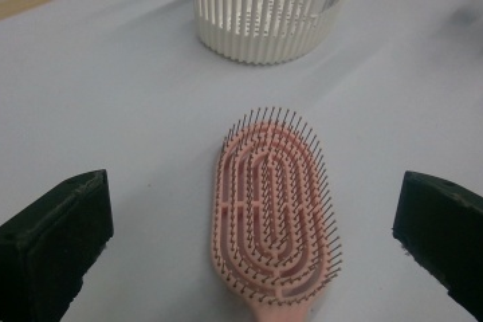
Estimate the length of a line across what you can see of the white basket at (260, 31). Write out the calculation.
Actual span ≈ 12.1 cm
Edges: (199, 32), (328, 32)
Apparent span = 328 - 199 = 129 px
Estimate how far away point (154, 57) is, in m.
0.270
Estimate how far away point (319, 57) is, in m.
0.284
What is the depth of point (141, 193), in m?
0.196
